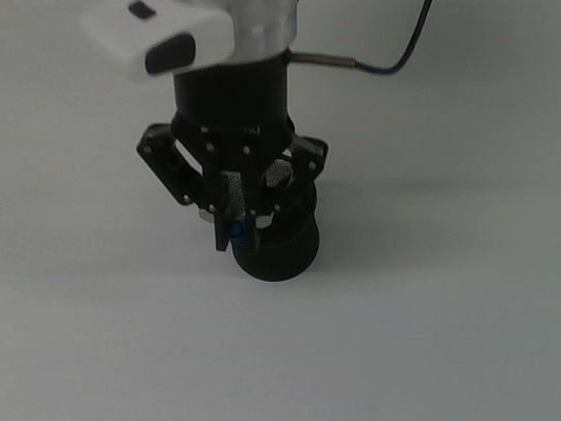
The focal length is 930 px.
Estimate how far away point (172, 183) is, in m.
0.67
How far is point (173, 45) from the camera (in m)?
0.54
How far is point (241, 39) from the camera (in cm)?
56.5
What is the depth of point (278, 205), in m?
0.68
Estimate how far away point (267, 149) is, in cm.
64.8
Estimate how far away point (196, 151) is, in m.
0.65
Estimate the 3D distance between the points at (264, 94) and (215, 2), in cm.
7.7
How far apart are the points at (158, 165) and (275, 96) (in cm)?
11.0
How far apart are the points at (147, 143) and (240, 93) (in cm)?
9.9
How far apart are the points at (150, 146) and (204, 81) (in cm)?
9.0
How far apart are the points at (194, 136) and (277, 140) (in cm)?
5.8
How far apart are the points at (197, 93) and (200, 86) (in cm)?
0.8
